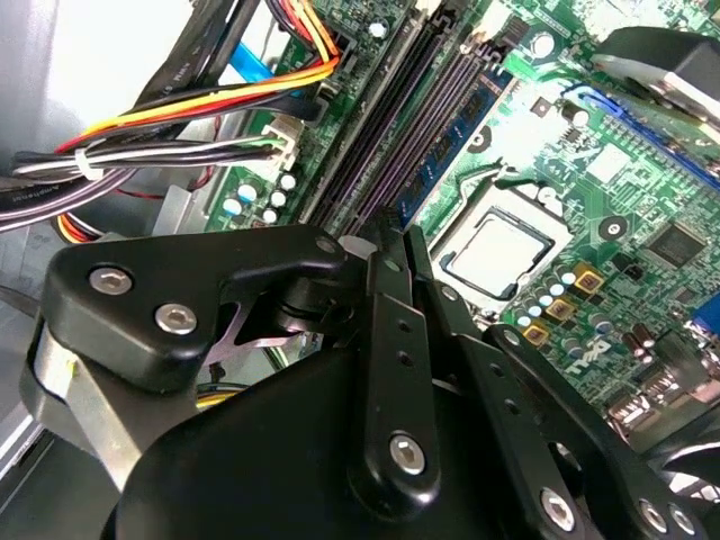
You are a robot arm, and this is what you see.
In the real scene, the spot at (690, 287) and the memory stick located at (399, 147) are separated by 15.4 cm, point to point.
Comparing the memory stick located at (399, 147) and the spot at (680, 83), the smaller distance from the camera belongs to the spot at (680, 83).
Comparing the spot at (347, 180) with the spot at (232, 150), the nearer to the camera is the spot at (232, 150).
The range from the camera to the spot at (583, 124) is 16.1 cm.
